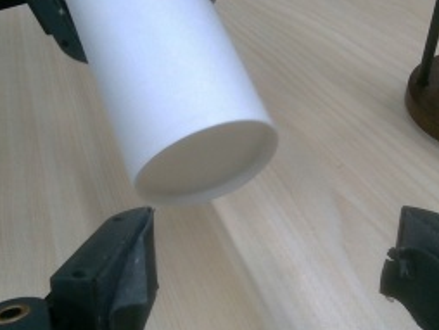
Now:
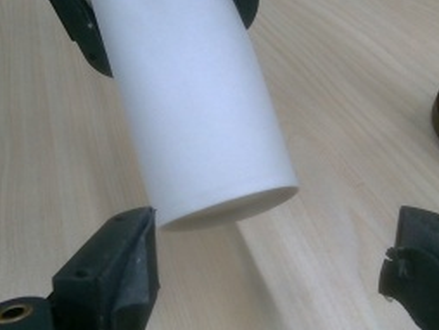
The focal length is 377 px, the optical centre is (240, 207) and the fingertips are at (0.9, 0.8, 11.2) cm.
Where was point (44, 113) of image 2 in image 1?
[29, 121]
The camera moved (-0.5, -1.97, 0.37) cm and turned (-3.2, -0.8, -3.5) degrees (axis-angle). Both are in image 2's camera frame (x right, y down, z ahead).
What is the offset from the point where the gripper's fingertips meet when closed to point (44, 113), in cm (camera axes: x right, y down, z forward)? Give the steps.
Same point in image 1: (29, 121)
Lens distortion: small
Without the rotation = (29, 121) rotated by (3.2, 0.8, 3.5) degrees = (39, 87)
Parallax in y = 87 - 113 = -26 px
Pixels from centre = 87 - 207 = -120 px
Depth = (focal length * move down - pixels from centre * move ahead) / parallax = (377 * (-1.97) - (-120) * 0.37) / (-26) = (-742.69 - (-44.4)) / (-26) = -698.29 / (-26) = 26.9 cm
Right of the camera ≈ -14.2 cm
Down from the camera ≈ -6.8 cm
From the fingertips = (right, down, depth) - fingertips = (-14.2, -6.8, 26.9) - (0.9, 0.8, 11.2) = (-15.1, -7.6, 15.7) cm
Between the fingers? no
